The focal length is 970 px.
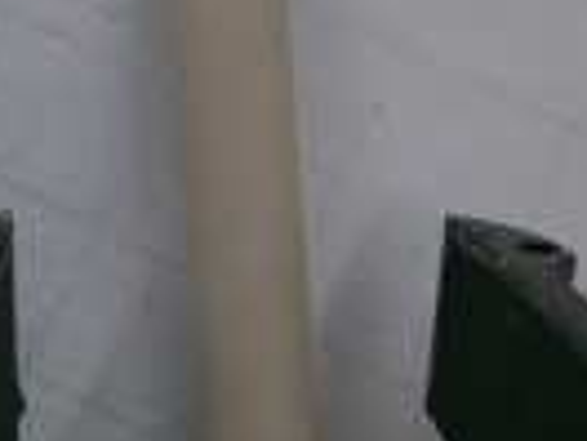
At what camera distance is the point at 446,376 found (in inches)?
3.97

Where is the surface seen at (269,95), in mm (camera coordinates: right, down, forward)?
(-4, -16, 126)

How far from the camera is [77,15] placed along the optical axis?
4.92 inches

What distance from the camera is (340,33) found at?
13.0cm

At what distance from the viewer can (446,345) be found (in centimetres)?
9.8

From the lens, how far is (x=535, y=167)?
0.129m

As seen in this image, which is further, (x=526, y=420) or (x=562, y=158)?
(x=562, y=158)

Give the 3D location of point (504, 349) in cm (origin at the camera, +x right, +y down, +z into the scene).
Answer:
(1.8, 1.1, 8.7)

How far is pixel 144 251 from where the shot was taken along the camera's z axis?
0.390 ft

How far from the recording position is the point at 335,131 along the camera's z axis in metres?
0.126

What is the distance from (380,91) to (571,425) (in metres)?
0.061

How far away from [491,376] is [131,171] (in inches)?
2.09

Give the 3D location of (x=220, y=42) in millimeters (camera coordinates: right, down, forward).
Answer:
(-10, -23, 127)

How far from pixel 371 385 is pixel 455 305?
2.7 cm

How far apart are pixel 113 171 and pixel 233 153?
0.015 m

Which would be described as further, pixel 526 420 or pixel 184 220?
pixel 184 220

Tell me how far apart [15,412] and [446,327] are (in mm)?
49

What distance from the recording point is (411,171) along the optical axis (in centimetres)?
12.6

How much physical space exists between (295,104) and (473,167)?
0.024m

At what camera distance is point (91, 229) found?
0.389ft
